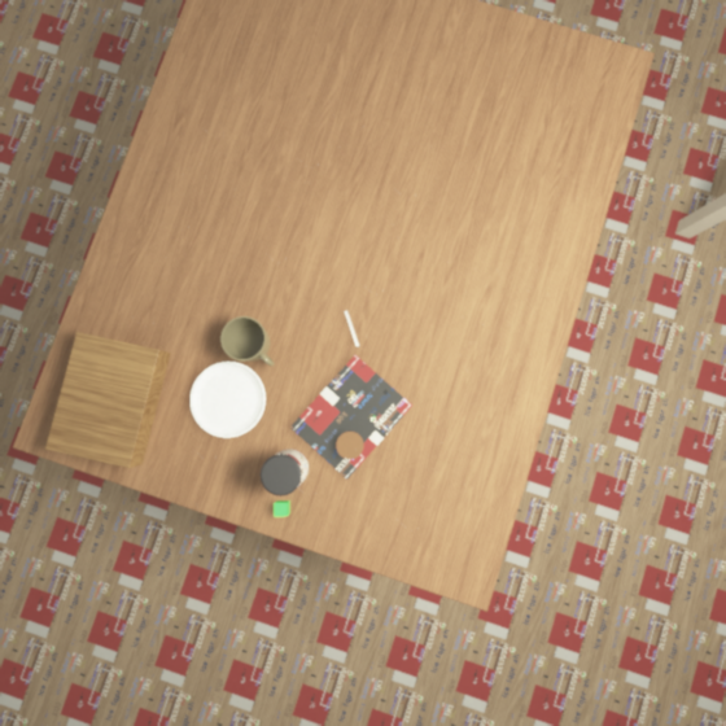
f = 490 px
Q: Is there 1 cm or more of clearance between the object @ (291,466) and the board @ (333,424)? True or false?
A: True.
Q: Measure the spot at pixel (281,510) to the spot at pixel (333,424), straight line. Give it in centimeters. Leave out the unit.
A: 19
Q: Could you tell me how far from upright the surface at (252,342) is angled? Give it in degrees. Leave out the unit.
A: 90
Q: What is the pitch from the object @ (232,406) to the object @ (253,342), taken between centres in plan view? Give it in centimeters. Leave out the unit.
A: 12
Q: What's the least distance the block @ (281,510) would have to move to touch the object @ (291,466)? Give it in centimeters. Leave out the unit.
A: 3
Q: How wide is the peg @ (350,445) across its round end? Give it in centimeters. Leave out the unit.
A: 5
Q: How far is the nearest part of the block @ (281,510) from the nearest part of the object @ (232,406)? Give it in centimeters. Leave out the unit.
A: 15
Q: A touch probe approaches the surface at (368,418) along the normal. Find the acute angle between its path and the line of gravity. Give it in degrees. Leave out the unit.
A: 0
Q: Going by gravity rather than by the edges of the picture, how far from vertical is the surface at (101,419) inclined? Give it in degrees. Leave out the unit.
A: 90
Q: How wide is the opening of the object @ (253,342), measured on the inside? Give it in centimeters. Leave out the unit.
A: 8
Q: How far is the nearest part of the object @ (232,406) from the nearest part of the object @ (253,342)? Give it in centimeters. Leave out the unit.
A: 1
